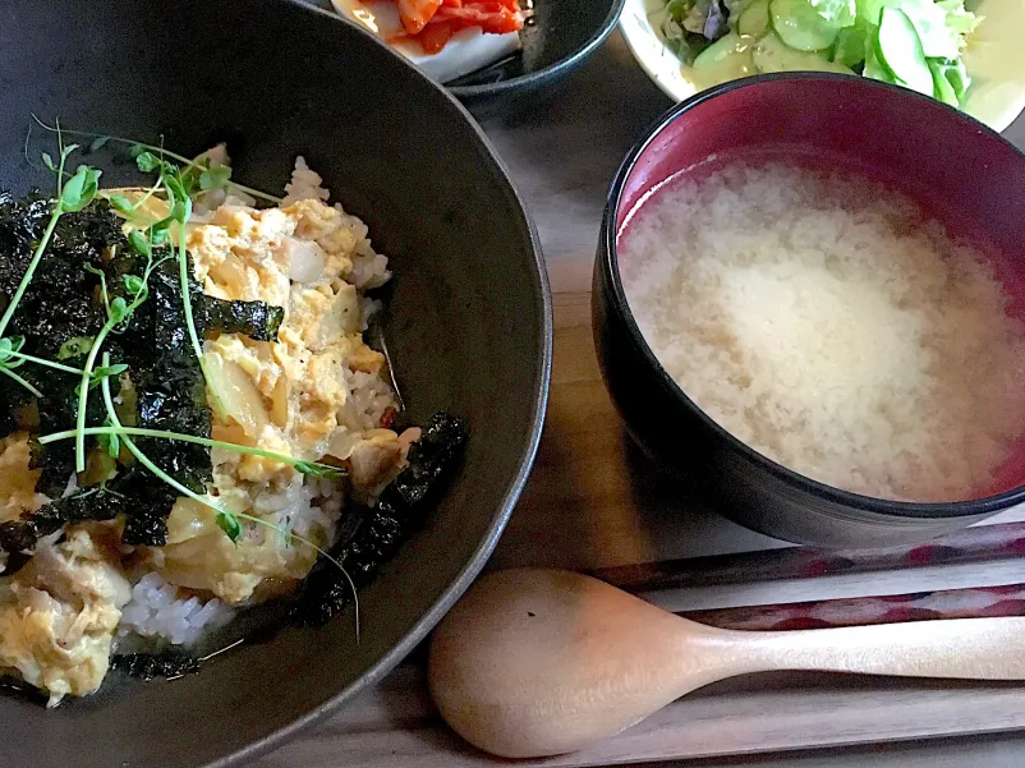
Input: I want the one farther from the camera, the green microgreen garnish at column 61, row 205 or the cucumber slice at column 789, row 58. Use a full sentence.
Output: Between the green microgreen garnish at column 61, row 205 and the cucumber slice at column 789, row 58, the more distant from the lens is the cucumber slice.
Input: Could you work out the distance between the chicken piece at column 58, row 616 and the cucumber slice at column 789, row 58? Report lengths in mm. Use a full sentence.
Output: The segment joining the chicken piece at column 58, row 616 and the cucumber slice at column 789, row 58 has a length of 291 millimeters.
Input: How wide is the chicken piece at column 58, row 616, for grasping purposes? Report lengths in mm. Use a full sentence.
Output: Side to side, the width of the chicken piece at column 58, row 616 is about 28 millimeters.
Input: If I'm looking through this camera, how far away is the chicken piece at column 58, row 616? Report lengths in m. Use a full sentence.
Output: The distance from the camera to the chicken piece at column 58, row 616 is 0.283 meters.
